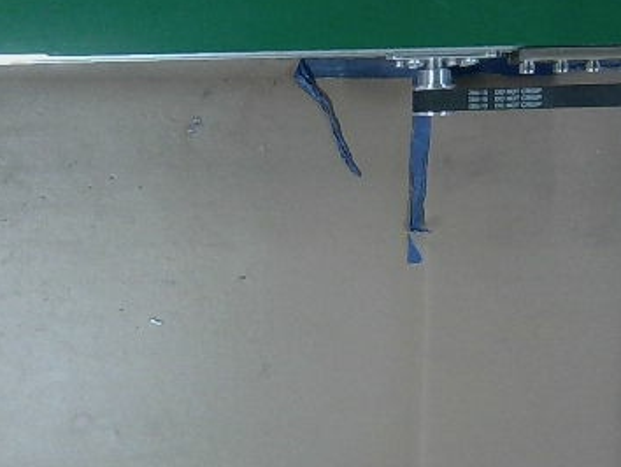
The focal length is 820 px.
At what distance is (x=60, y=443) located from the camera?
45.8 centimetres

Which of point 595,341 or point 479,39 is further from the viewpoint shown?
point 595,341

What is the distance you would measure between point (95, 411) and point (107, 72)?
0.605ft

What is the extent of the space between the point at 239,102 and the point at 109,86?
0.068 m

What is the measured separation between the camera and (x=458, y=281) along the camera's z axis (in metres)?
0.437

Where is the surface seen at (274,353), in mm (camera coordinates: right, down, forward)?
(-20, 66, 446)

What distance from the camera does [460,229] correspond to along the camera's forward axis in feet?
1.419

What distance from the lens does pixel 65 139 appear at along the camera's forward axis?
1.420ft

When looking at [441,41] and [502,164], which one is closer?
[441,41]

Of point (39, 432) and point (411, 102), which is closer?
point (411, 102)

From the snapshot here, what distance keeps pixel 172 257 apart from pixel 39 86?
0.365 feet

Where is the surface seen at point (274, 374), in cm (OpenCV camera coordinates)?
(-2.0, 7.8, 44.8)

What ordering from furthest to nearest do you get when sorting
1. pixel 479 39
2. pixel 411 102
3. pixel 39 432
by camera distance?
1. pixel 39 432
2. pixel 411 102
3. pixel 479 39

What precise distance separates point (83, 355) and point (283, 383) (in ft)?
0.363

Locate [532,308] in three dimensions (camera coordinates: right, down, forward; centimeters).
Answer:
(12.0, 4.0, 43.7)

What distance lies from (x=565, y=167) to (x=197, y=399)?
235 millimetres

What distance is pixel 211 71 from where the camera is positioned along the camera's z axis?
42.5 centimetres

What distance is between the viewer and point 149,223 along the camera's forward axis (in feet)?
1.437

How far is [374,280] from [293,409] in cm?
8.6

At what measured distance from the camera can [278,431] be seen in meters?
0.452

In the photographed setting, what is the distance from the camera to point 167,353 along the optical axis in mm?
448

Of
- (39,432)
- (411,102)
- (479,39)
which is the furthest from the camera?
(39,432)

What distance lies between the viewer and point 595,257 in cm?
43.2
